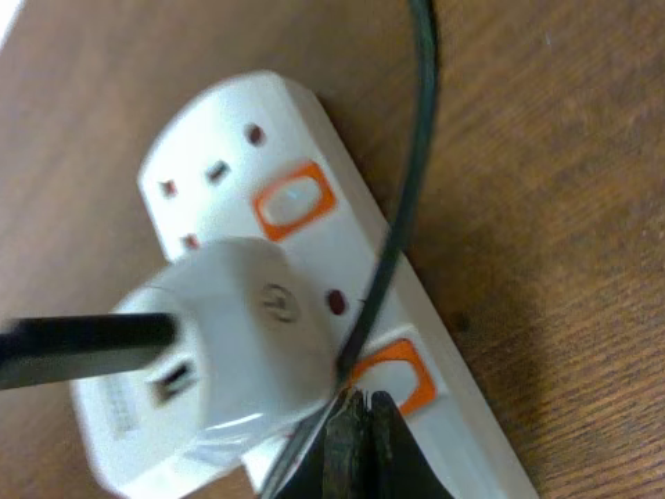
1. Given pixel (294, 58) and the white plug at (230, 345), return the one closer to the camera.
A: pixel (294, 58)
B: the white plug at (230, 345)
B
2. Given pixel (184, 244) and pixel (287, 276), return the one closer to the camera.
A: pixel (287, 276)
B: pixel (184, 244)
A
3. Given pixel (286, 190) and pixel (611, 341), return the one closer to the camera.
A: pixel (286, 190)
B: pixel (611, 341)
B
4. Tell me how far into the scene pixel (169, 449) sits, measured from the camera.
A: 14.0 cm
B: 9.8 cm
B
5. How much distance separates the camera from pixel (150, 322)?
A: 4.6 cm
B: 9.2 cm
B
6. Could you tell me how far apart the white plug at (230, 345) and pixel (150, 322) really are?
1.6 cm
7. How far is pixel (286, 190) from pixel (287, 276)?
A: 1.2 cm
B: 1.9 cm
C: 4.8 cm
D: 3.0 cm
D
